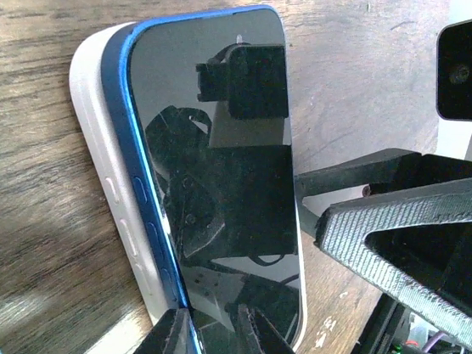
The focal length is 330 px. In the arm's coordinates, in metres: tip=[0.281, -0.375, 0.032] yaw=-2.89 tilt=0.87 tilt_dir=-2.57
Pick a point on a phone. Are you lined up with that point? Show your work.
Phone: at (199, 188)
Going straight down, the gripper lands at: (203, 323)
Gap right in the image ≈ 0.000 m
Gap up in the image ≈ 0.039 m
Image right, in the arm's axes = (cos(yaw), sin(yaw)) = (cos(-2.89), sin(-2.89)) = (-0.969, -0.249)
Image up, in the arm's axes = (-sin(yaw), cos(yaw)) = (0.249, -0.969)
Move = gap right · image right + gap up · image up = 0.000 · (-0.969, -0.249) + 0.039 · (0.249, -0.969) = (0.010, -0.038) m
Goal = tip + move = (0.281, -0.375) + (0.010, -0.038) = (0.291, -0.413) m
Distance to move = √(0.010² + (-0.038)²) = 0.039 m
Lined up (within 0.02 m)? 0.039 ≥ 0.02, so no
